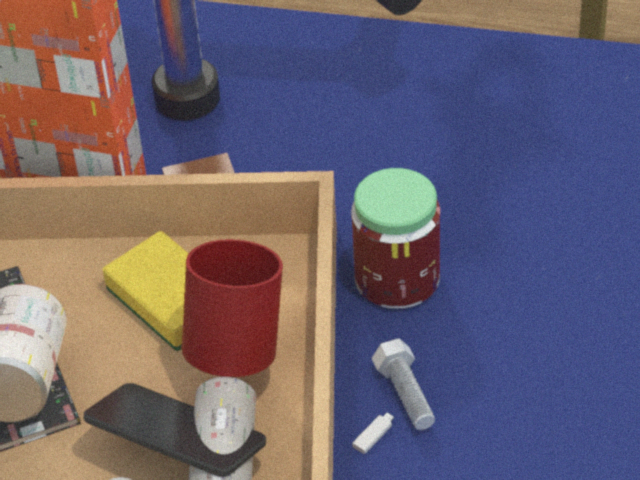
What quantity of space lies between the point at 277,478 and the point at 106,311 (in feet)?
0.84

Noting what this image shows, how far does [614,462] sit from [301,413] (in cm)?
27.7

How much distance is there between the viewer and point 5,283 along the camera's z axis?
65.48 inches

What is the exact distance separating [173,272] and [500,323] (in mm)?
309

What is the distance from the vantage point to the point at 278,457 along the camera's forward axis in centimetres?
151.9

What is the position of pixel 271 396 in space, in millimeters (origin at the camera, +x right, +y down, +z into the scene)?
(-44, 141, 1566)

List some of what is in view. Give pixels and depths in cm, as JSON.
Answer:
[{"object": "mug", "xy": [231, 314], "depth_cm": 148.6}, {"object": "bolt", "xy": [404, 381], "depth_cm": 154.3}]

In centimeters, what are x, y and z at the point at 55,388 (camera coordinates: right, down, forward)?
(-23.8, 13.4, 157.2)

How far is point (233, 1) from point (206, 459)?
1.97 meters

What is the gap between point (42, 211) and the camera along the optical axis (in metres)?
1.69

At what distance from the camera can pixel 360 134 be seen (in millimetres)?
1801

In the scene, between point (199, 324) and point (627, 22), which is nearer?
point (199, 324)

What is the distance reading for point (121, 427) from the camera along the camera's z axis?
4.863ft

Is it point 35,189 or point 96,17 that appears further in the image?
point 35,189

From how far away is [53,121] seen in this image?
5.436 feet

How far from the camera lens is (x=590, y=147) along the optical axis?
5.811 ft

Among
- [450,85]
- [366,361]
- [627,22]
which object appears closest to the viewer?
[366,361]

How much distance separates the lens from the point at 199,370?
1.59m
